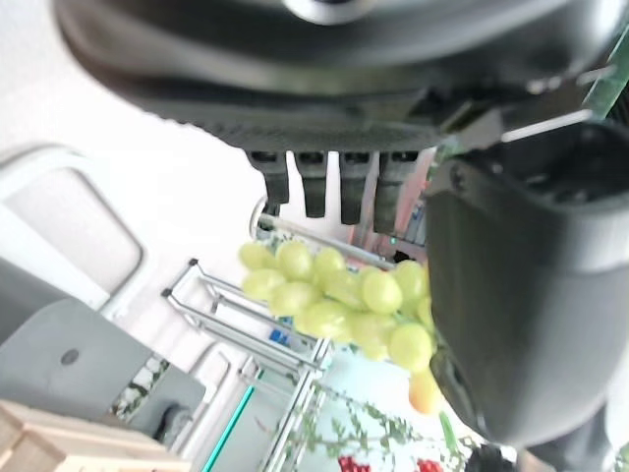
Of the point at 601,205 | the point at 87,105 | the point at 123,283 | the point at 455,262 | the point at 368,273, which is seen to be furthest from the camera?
the point at 123,283

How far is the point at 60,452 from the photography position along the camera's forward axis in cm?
31.8

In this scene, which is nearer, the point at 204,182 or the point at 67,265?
the point at 67,265

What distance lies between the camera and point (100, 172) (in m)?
0.744

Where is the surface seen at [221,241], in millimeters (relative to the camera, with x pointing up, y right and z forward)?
(26, -488, 1346)

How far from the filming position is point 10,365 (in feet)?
1.155

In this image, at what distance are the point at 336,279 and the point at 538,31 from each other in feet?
0.364

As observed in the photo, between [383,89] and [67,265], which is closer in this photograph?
[383,89]

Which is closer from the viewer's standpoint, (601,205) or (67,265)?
(601,205)

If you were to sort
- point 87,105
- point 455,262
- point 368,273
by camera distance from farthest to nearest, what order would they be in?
point 87,105, point 368,273, point 455,262

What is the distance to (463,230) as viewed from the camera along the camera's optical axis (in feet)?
0.234

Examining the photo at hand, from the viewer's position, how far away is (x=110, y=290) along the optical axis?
36.16 inches

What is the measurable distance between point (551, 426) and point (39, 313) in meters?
0.510

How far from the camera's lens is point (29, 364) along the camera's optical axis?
0.375 metres

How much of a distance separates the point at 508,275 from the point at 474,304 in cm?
1.4

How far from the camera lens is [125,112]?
0.759m

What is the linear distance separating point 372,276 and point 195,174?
3.533 feet

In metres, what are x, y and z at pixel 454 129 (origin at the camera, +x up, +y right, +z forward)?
(0.024, 0.025, 0.061)

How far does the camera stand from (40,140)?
0.621 m

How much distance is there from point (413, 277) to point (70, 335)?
500mm

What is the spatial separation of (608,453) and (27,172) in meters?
0.919

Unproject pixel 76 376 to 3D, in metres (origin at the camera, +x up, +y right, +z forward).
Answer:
(-0.194, -0.382, 0.447)

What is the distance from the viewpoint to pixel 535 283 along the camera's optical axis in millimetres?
61
